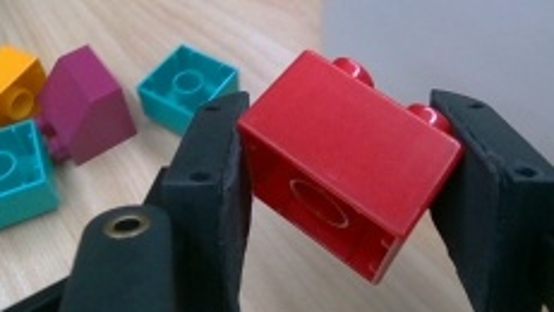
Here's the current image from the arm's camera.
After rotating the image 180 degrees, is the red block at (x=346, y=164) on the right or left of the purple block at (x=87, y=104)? left
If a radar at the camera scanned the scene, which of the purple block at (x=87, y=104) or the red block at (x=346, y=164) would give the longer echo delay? the purple block
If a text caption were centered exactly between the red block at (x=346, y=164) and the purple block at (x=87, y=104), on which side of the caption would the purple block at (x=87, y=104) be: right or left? left
